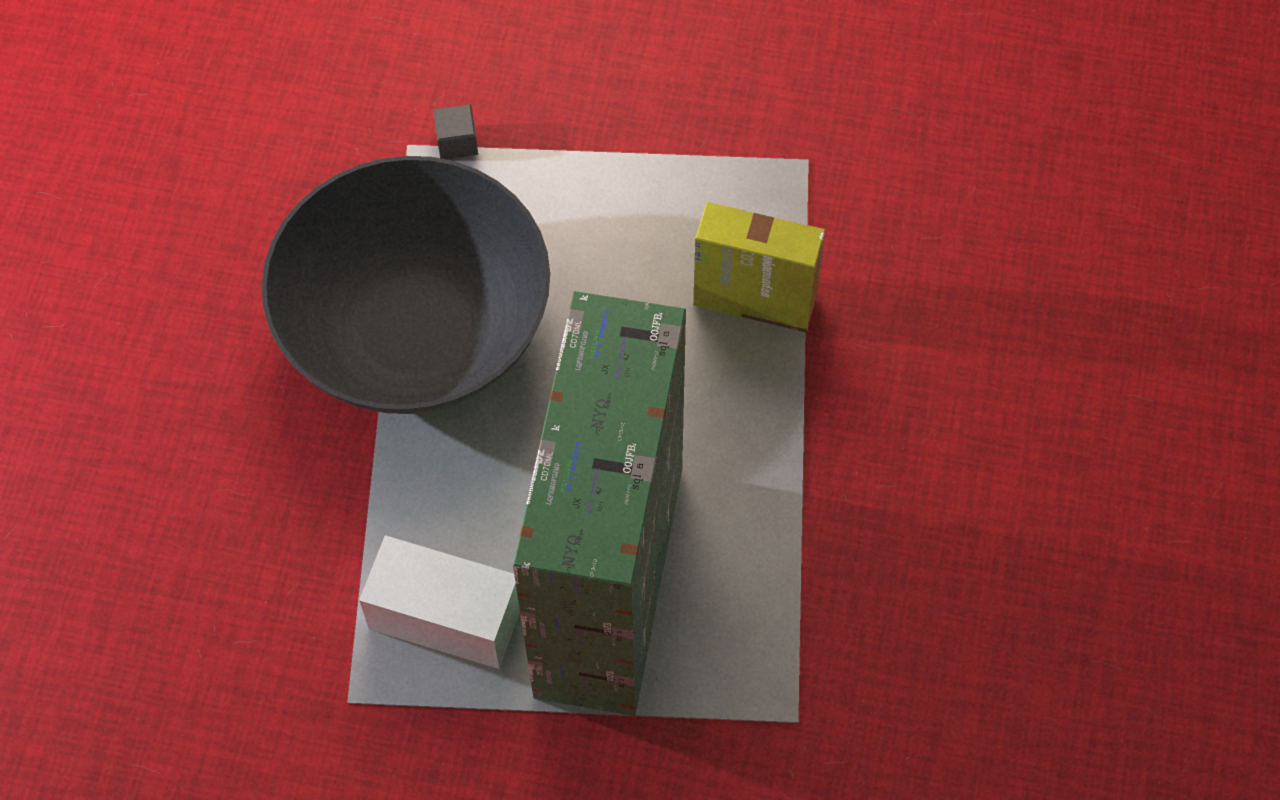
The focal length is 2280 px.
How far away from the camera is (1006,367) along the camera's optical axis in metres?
1.443

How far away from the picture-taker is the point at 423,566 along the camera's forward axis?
52.47 inches

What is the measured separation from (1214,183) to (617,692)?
1.752 feet

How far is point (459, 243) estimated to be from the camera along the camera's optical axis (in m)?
1.466

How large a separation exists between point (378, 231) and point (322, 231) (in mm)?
38

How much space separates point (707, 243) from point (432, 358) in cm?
19.4

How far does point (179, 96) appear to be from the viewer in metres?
1.536

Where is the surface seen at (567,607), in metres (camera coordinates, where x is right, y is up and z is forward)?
(-0.038, -0.109, 1.197)

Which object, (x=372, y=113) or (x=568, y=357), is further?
(x=372, y=113)

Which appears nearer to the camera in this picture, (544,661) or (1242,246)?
(544,661)

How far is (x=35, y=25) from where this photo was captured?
5.123 ft

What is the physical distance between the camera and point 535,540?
116.1 cm

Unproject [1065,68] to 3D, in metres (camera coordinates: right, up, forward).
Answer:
(0.287, 0.224, 1.540)

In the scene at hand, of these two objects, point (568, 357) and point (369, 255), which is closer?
point (568, 357)

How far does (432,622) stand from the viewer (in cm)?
131.8

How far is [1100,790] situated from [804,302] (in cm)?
34.4

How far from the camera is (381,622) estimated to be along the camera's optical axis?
4.423ft

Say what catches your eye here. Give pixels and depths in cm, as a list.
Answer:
- block (441, 601): 132.3 cm
